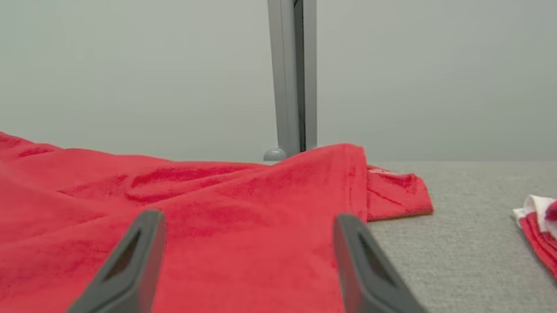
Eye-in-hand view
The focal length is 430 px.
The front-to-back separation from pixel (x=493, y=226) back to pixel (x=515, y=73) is 32.3 cm.
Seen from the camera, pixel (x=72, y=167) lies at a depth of 34.3 cm.
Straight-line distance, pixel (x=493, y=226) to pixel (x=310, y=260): 13.4 cm.
